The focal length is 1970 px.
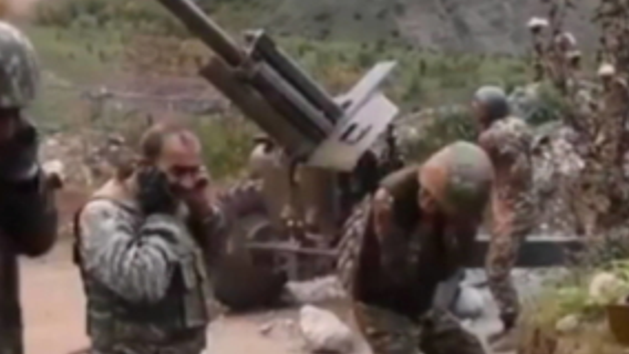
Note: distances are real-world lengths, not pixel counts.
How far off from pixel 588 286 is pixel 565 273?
1.22 m

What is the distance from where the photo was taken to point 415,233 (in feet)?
24.3

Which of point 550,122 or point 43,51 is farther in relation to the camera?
point 43,51

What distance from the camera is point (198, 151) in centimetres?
592

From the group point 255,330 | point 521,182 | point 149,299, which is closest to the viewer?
point 149,299

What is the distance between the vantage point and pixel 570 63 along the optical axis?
1203 cm

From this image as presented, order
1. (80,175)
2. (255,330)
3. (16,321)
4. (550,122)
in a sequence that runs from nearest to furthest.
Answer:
1. (16,321)
2. (255,330)
3. (550,122)
4. (80,175)

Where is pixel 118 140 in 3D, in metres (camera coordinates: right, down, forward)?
(-1.73, -0.32, 17.41)

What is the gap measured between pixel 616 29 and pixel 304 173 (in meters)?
2.82

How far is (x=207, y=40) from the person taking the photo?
12.9 metres

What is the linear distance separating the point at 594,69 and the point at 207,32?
2580mm

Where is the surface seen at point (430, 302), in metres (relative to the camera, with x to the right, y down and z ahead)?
(0.45, 0.48, 7.63)

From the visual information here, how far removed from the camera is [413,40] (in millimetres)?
26393

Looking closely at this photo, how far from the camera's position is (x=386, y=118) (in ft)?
44.0

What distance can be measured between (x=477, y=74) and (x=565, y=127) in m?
8.52

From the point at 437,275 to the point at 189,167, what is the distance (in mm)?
1921

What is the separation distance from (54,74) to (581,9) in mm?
5932

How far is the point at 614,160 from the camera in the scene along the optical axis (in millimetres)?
11512

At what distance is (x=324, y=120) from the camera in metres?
13.3

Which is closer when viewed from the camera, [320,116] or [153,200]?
[153,200]

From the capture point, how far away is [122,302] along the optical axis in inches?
226

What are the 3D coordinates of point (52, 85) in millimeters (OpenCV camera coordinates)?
(-2843, -994, 21295)

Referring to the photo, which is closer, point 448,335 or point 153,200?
point 153,200
